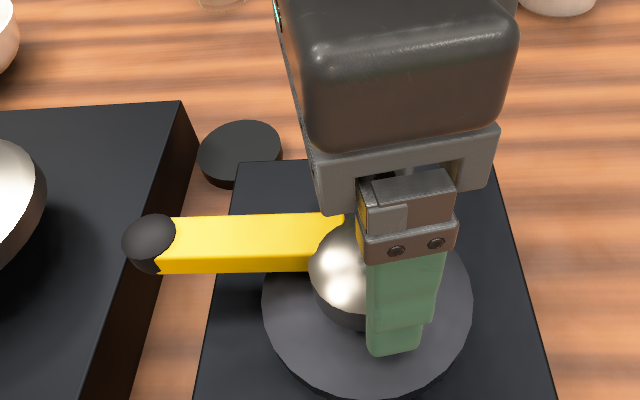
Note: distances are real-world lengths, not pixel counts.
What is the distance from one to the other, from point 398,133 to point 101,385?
0.22 metres

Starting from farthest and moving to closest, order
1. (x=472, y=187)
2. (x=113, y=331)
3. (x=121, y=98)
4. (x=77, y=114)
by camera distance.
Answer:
(x=121, y=98) → (x=77, y=114) → (x=113, y=331) → (x=472, y=187)

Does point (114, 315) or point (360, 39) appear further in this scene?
point (114, 315)

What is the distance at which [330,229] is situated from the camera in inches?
8.03

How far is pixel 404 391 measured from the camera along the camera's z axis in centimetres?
18.4

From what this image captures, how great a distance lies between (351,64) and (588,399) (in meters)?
0.24

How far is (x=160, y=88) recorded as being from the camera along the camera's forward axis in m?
0.45

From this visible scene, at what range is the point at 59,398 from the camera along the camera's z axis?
0.719 feet

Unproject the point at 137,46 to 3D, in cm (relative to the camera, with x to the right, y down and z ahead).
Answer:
(-20.6, -17.3, 50.6)

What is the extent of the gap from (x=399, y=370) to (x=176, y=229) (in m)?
0.12

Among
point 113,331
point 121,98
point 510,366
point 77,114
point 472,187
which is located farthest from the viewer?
point 121,98

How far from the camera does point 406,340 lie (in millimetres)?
171

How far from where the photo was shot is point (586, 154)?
344mm

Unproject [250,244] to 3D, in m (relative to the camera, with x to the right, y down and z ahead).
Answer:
(-0.031, 0.020, 0.203)

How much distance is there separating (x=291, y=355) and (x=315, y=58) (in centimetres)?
14.5

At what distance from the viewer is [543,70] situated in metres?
0.41

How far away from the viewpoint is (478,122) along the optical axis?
10.5 centimetres

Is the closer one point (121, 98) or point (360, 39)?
point (360, 39)

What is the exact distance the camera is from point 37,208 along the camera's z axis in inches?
9.90

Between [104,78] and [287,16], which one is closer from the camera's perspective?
[287,16]

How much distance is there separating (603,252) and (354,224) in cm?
19.3

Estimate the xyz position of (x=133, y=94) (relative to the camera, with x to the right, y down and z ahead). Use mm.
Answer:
(-187, -106, 451)

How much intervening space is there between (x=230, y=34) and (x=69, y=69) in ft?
0.59
